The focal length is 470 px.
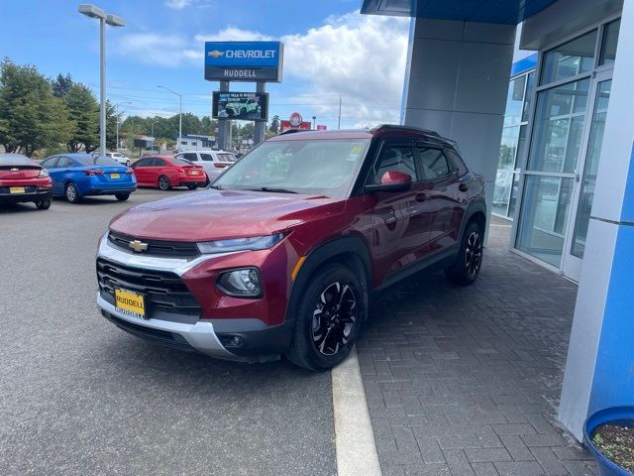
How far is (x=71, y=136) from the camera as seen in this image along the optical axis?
4425cm

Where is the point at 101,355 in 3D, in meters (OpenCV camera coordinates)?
(-1.75, 0.95, 3.81)

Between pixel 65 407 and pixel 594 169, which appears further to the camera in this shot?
pixel 594 169

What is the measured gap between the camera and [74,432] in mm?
2781

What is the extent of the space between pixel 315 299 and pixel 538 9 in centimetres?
662

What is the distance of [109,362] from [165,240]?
4.32 ft

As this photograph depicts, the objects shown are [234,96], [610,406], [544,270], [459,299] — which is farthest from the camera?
[234,96]

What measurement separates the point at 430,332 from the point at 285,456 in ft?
7.37

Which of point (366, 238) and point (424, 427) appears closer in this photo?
point (424, 427)

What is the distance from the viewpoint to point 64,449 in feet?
8.63

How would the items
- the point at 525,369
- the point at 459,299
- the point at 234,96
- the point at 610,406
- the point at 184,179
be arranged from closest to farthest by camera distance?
the point at 610,406, the point at 525,369, the point at 459,299, the point at 184,179, the point at 234,96

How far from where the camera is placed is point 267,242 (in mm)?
3008

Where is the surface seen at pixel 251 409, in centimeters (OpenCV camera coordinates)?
(-44, 113, 310)

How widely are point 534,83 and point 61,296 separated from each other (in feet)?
26.5

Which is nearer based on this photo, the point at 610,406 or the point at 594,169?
the point at 610,406

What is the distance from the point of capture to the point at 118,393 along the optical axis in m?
3.24

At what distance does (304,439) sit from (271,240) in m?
1.22

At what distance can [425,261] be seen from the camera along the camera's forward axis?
15.8 feet

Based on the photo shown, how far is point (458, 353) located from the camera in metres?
4.00

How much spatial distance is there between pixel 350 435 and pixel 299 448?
0.32m

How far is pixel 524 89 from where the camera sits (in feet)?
43.9

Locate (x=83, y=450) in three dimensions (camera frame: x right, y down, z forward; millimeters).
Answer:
(-1304, 1187, 2623)

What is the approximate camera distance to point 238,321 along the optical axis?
2951 millimetres
